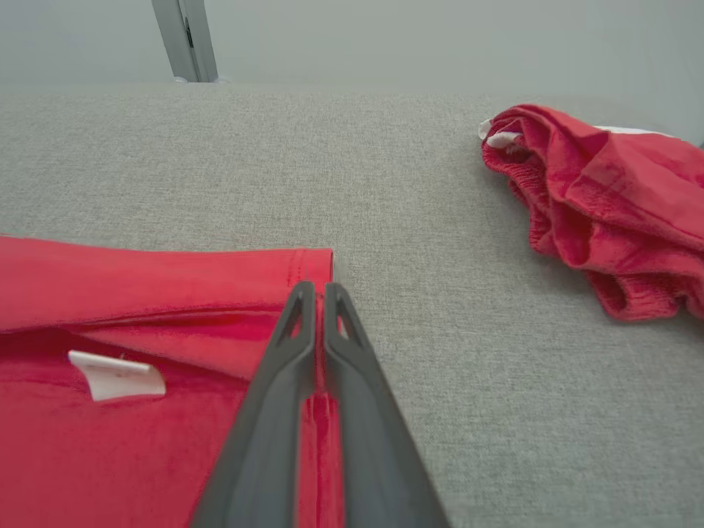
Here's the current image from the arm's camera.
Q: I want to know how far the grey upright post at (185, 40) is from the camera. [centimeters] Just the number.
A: 53.7
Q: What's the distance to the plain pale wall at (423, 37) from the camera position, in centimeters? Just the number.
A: 56.7
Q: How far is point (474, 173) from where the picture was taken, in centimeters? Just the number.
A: 24.7
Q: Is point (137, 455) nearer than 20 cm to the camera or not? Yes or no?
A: Yes.
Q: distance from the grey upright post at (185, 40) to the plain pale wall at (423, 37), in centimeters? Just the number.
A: 37.5
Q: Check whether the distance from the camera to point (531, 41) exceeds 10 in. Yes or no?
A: Yes.
